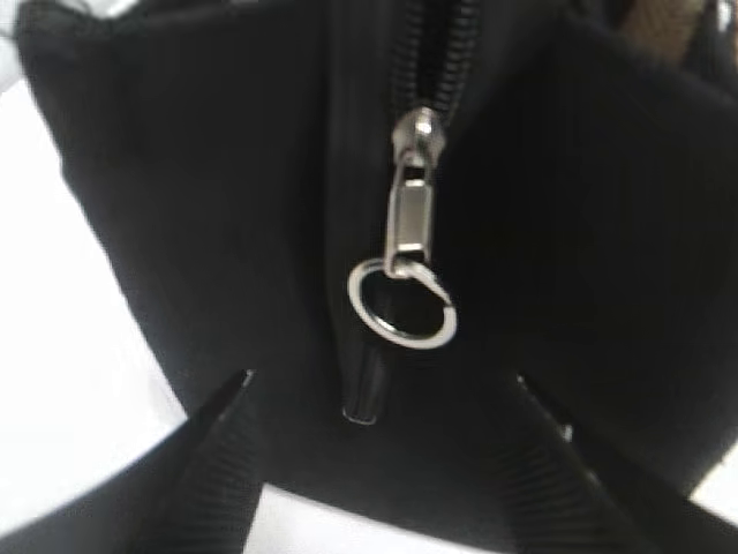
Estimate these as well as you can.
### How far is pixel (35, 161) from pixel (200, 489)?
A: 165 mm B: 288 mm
B

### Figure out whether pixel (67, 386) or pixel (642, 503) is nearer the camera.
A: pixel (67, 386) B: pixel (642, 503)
B

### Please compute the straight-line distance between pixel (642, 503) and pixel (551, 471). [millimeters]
16 mm.

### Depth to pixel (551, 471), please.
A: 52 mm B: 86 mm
B

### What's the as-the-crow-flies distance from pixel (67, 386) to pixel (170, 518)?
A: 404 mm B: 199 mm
B

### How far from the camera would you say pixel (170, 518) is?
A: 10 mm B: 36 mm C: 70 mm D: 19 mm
C

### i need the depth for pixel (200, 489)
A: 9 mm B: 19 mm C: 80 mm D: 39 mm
C

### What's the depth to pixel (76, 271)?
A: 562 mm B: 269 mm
B

